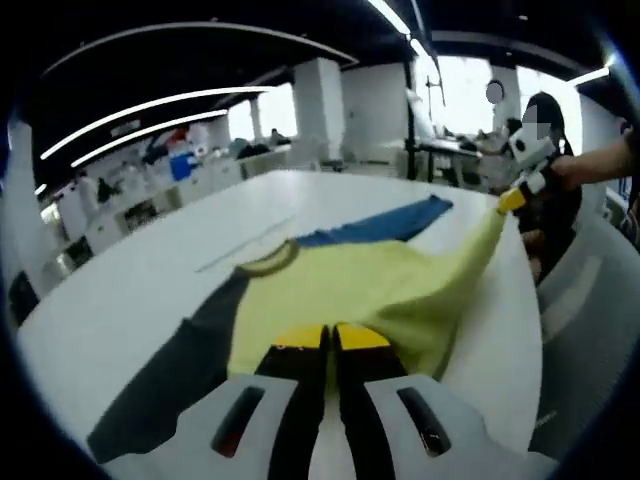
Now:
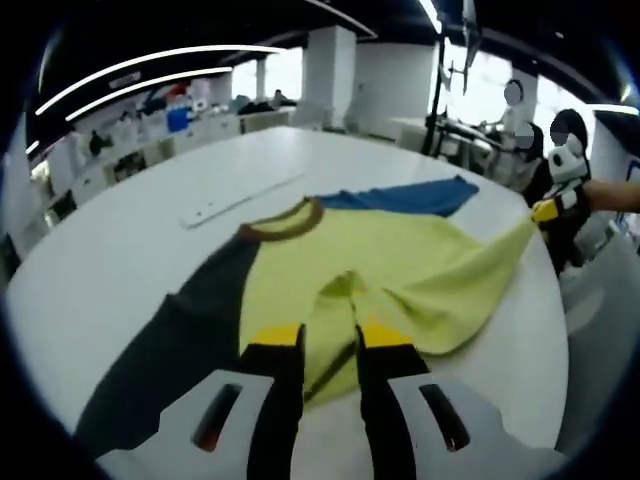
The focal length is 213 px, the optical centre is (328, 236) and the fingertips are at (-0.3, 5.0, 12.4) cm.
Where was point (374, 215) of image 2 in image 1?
[338, 249]
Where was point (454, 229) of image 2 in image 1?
[411, 251]
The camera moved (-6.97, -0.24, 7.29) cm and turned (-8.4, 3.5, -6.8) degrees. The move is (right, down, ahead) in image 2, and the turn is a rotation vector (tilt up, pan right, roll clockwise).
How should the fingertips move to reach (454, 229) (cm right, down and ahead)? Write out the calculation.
In image 1: (411, 251)
Lens distortion: too large to triangulate
Depth by eye ≈ 28.7 cm
Right of the camera ≈ 19.6 cm
Down from the camera ≈ -1.1 cm
From the fingertips = (right, down, depth) - fingertips = (19.6, -1.1, 28.7) - (-0.3, 5.0, 12.4) = (19.9, -6.1, 16.3) cm
Is that point where the fingertips would close? no
